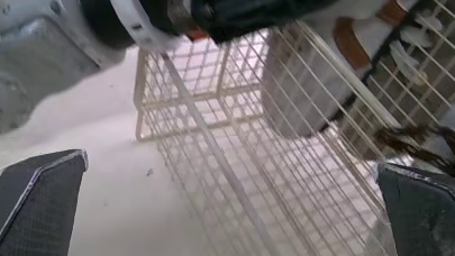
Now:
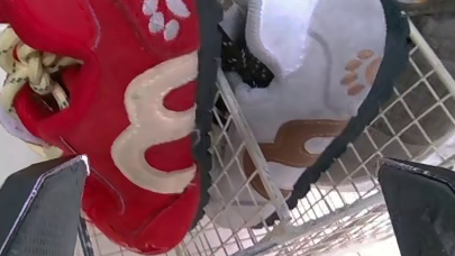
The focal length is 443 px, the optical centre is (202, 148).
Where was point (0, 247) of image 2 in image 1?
on the gripper
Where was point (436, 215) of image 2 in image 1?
on the gripper
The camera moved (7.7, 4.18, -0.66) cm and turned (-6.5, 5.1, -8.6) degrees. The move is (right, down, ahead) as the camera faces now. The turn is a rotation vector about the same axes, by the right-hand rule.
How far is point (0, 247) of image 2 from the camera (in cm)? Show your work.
Same point in image 1: it moves with the camera, so can't triangulate
Depth ≈ 6.3 cm
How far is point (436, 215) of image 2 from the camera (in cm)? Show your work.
Same point in image 1: it moves with the camera, so can't triangulate
Depth ≈ 7.8 cm
